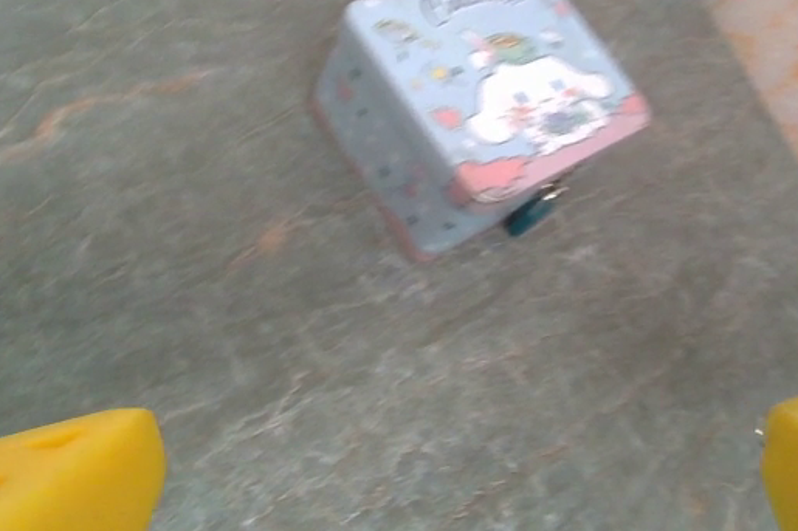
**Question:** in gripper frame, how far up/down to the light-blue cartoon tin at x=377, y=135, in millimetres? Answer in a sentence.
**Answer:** The TCP, moving up or down in the tool frame to center on the light-blue cartoon tin at x=377, y=135, needs to go 31 millimetres down.

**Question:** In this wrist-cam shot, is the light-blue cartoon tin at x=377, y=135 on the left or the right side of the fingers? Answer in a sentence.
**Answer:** To center on the light-blue cartoon tin at x=377, y=135, the arm must translate left.

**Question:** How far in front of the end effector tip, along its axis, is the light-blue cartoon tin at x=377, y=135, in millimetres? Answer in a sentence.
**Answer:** In the gripper's forward direction, the gap from the tips to the light-blue cartoon tin at x=377, y=135 measures 238 millimetres.

